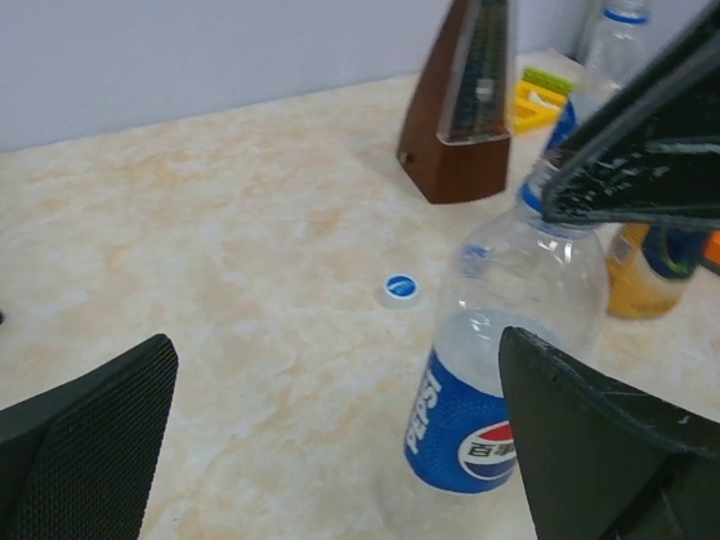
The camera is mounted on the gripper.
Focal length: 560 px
Camera distance of the point at (389,121)? Use centimetres. A rough figure will do. Answer in JSON.

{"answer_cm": 70}

Which one is deeper in the image, the point at (399,75) or the point at (403,223)? Answer in JSON.

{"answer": "point at (399,75)"}

If you measured straight from the point at (389,121) to the point at (399,75) with a ruler, what would you get? Use centimetres. A rough figure will do. Answer in JSON.

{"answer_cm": 14}

How far is the point at (104,99) from me, looking through this camera? Use centimetres. A rough figure will do. Answer in JSON.

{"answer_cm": 61}

Estimate the extra distance from the camera to the point at (332,103) compared with the point at (175,32). Use centimetres. A rough figure will do. Answer in JSON.

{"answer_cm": 11}

Checking: how far is the point at (238,98) from my camera right now? Use centimetres. A rough figure will do. Answer in JSON.

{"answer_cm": 69}

